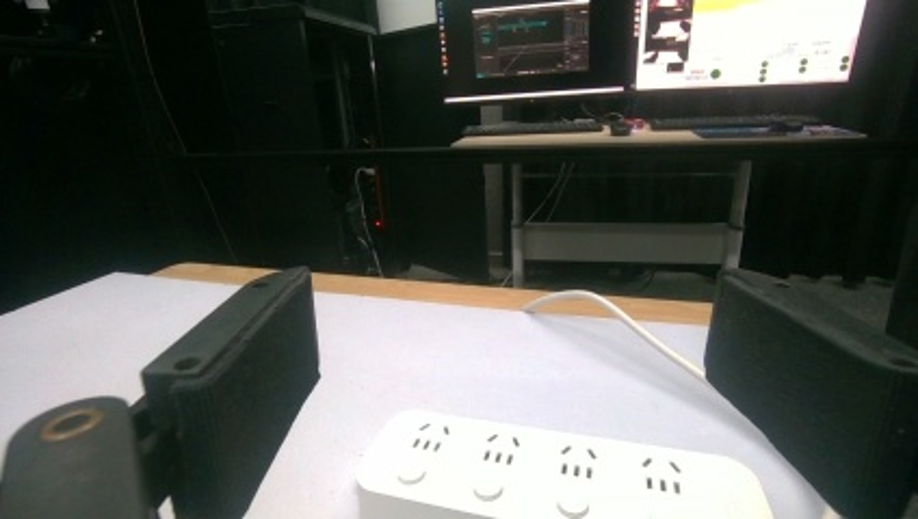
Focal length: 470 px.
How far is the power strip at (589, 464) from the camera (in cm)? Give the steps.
Actual size ~ 20.2 cm
Edges: (362, 464), (741, 464)
Apparent size = 741 - 362 = 379 px
Depth = focal length * actual size / apparent size = 470 * 20.2 / 379 = 25.1 cm
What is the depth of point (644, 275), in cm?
234.5
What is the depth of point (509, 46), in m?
1.609
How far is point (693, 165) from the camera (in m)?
2.044
